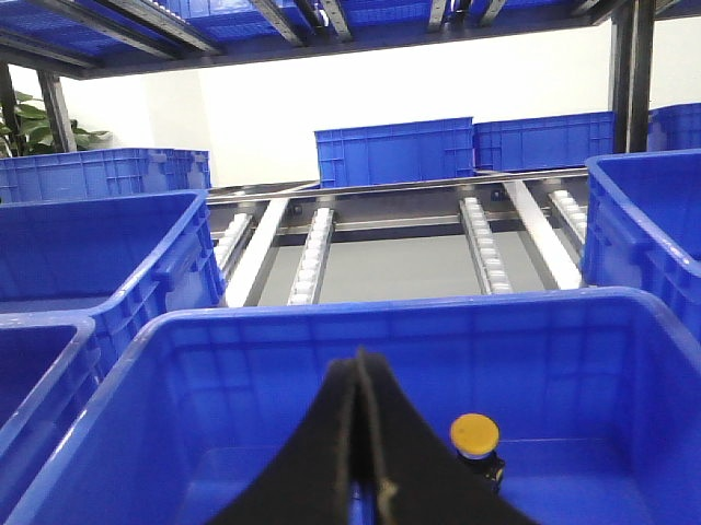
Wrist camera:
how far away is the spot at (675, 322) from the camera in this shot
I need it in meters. From the viewpoint of this photo, the spot at (675, 322) is 0.402 m away.
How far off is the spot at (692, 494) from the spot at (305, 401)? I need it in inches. The 3D distance between the spot at (305, 401) and the spot at (692, 494) comes to 12.2 in.
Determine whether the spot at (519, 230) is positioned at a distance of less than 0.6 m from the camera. No
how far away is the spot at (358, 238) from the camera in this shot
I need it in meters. The estimated depth of the spot at (358, 238) from the camera is 1.141 m.
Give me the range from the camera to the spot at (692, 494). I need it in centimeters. The spot at (692, 494) appears at a camera distance of 36.9 cm.
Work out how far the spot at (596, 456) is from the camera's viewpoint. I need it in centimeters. From where the picture was taken, the spot at (596, 456) is about 49.4 cm away.
